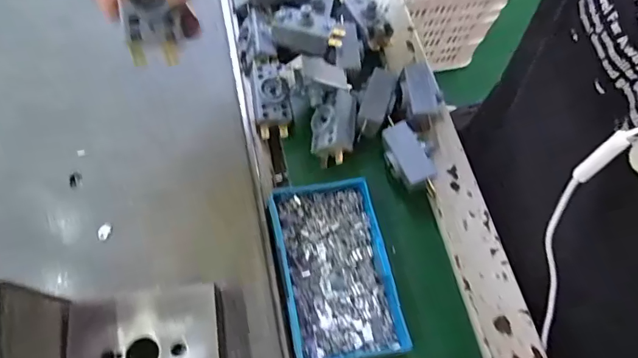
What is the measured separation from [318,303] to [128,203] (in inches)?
5.62

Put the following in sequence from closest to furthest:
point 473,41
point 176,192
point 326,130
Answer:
point 176,192 < point 326,130 < point 473,41

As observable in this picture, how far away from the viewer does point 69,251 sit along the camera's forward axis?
258 mm

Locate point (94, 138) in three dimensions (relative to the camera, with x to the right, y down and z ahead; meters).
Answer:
(-0.163, -0.030, 0.295)

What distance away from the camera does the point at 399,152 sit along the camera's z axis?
1.053 feet

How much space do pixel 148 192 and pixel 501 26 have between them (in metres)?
1.07

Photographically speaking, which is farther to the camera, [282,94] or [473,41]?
[473,41]

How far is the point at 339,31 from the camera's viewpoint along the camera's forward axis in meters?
0.35

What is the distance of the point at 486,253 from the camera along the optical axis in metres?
0.32

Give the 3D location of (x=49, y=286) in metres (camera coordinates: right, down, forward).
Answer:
(-0.166, 0.066, 0.248)

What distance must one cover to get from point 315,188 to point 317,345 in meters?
0.10

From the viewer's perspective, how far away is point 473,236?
321 millimetres

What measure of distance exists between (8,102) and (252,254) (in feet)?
0.72

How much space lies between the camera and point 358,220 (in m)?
0.31

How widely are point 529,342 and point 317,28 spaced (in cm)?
27.0

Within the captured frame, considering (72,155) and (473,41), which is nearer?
(72,155)

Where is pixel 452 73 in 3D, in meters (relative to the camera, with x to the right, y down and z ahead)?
(0.365, -0.294, 1.231)

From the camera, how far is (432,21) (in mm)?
1070

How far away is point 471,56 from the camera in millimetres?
1212

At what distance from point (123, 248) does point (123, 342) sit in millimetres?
63

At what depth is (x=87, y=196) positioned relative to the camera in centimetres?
27.4

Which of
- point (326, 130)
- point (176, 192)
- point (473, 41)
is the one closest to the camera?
point (176, 192)

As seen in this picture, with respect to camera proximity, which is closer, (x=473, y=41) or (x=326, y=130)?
(x=326, y=130)
